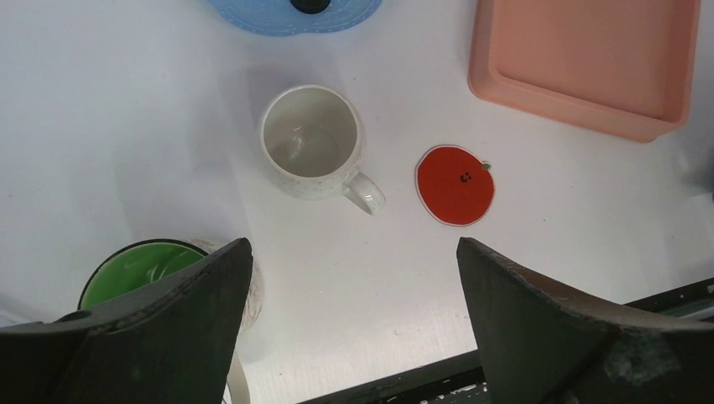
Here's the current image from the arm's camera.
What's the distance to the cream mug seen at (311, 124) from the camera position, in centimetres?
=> ~34.2cm
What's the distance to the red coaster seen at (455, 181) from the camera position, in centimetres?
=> ~38.2cm
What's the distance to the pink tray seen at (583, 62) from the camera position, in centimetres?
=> ~39.6cm
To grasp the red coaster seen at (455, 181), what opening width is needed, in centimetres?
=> ~8.8cm
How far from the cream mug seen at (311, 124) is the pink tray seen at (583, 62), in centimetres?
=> ~31.0cm
